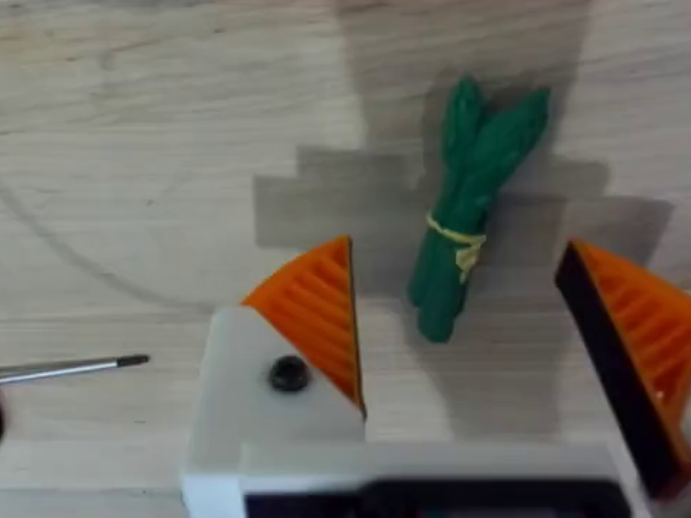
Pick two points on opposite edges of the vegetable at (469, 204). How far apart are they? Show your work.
Actual span ≈ 9.4 cm
Endpoints: (429, 339), (498, 110)
Span in pixels = √((498 − 429)² + (339 − 110)²) = 239 px
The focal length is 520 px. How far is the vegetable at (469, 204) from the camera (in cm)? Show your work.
Distance = focal length × actual span ÷ span in pixels = 520 × 9.4 ÷ 239 = 20.5 cm
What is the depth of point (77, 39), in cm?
20.5
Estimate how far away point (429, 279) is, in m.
0.21
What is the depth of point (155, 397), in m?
0.28
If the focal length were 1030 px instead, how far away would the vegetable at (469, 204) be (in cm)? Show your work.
Distance = focal length × actual span ÷ span in pixels = 1030 × 9.4 ÷ 239 = 40.5 cm
